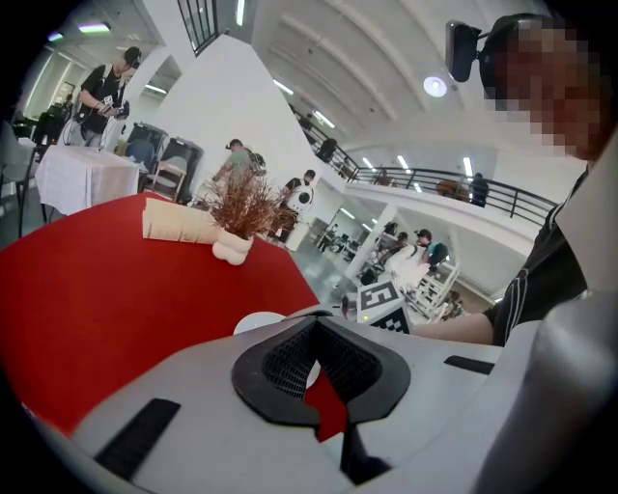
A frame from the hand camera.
Query: Let me know the depth of point 182,187.
Result: About 6.1 ft.
Query: What's the z-distance of point 379,116 from the camera?
Result: About 12.9 ft.
Query: Estimate depth: point 185,219.
Result: About 1.0 ft.
Query: Next, the distance between point 379,116 and point 298,125.
Result: About 11.9 ft.
Query: Using depth, how far is point 185,219 from point 182,187?
Result: About 8.5 ft.
